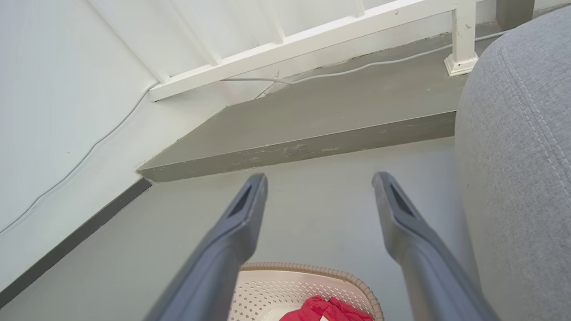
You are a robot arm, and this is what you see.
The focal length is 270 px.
Operator: Seen from the camera, which is farther off, the surface at (172,140) or the surface at (105,126)?
Robot: The surface at (172,140) is the more distant one.
Operator: Please report the distance between the lens and the surface at (161,10). Use millimetres.
Robot: Estimated at 762 mm.
Operator: Who's closer to the camera, the surface at (152,166) or the laundry basket?
Robot: The laundry basket is closest.
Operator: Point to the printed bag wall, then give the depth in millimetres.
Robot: I don't see the printed bag wall anywhere in the frame.
